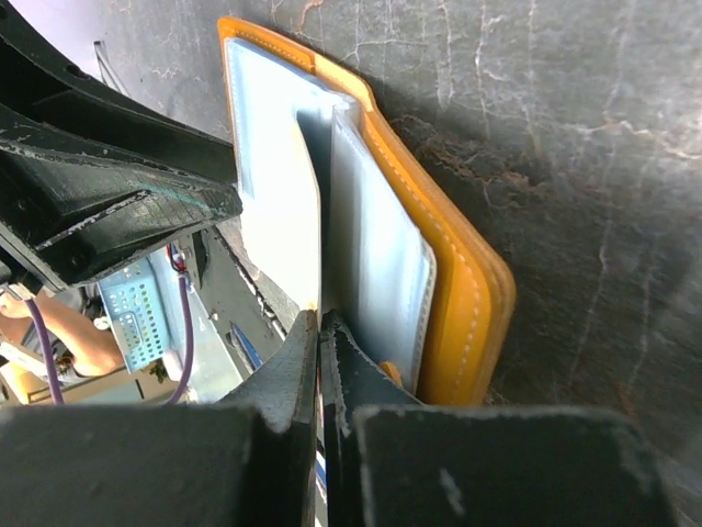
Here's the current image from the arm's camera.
### Estimate depth: pixel [629, 22]. In centimeters, please.
around 6.7 centimetres

### Please tell me the depth of pixel [480, 48] as seen from the camera. In centimeters, please.
around 8.8 centimetres

### Does pixel [230, 369] lie farther from the camera than pixel [184, 190]? True or false?
true

### Straight-line distance, pixel [570, 30] to pixel [138, 444] (centimeters)?
around 8.0 centimetres

### Calculate the distance from pixel [230, 369] to pixel [629, 22]. In centimeters, please.
around 37.9 centimetres

### Where along the depth axis is pixel [597, 326], counting from the camera (centimeters)?
around 8.5 centimetres

